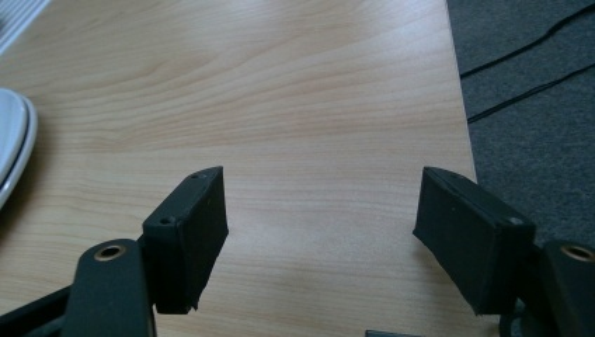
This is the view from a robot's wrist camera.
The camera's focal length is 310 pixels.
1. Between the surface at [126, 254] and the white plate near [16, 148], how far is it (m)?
0.196 meters
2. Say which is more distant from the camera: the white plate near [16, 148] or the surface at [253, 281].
the white plate near [16, 148]
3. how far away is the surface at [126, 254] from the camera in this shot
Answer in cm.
6.3 centimeters
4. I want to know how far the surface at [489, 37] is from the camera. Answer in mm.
951 millimeters
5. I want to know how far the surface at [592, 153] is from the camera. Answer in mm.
693 millimeters
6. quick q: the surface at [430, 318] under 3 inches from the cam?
no
